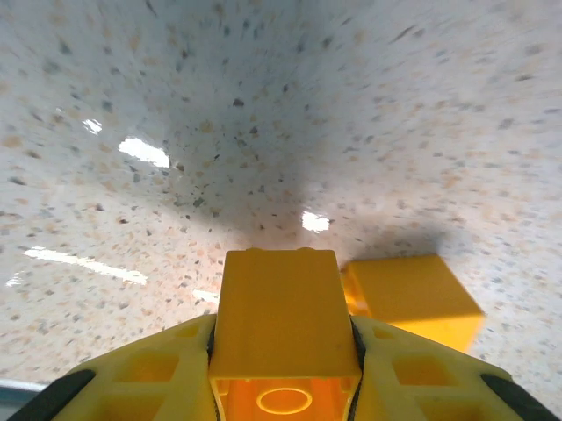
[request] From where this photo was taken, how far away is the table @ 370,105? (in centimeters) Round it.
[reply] Its depth is about 10 cm.
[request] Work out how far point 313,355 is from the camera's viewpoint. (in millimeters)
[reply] That's 72 mm.
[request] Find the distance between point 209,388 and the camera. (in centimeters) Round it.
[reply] Around 7 cm.
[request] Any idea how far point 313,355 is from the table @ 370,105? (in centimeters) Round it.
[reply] ~7 cm
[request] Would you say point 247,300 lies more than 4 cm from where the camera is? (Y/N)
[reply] Y
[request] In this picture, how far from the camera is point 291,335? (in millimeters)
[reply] Looks like 75 mm.
